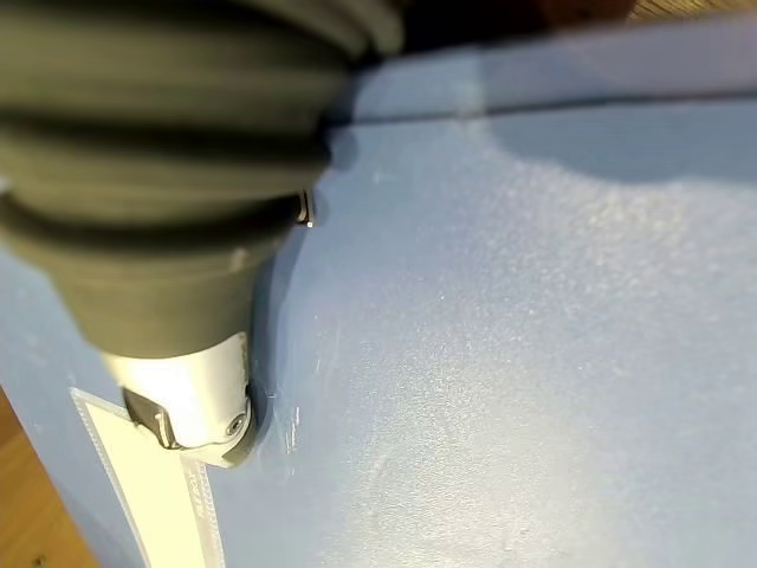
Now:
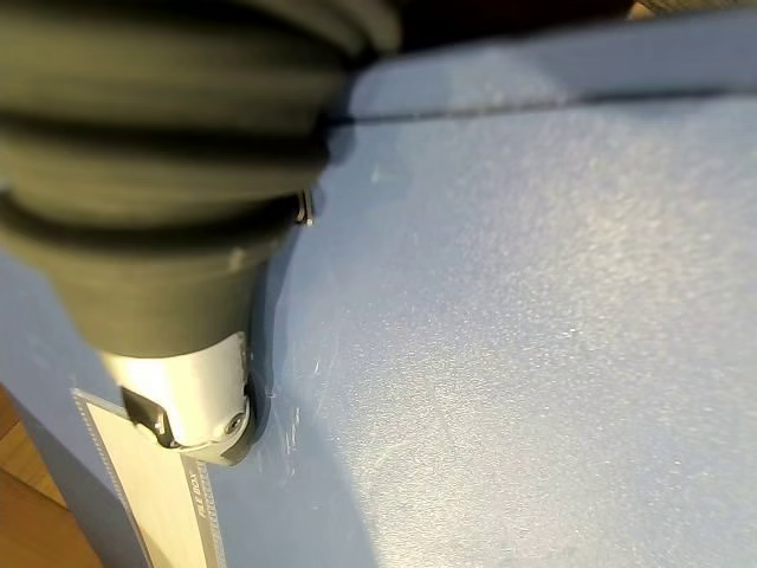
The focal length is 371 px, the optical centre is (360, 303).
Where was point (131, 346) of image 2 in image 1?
on the gripper
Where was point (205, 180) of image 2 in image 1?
on the gripper
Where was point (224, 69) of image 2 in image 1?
on the gripper
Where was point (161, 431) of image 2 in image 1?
on the gripper
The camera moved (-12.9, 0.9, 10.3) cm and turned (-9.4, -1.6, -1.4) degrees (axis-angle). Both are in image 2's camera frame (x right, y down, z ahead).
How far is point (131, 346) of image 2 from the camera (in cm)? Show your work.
Match in image 1: it moves with the camera, so can't triangulate
Estimated depth ≈ 8.9 cm
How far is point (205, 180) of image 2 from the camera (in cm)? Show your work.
Match in image 1: it moves with the camera, so can't triangulate
Estimated depth ≈ 5.2 cm
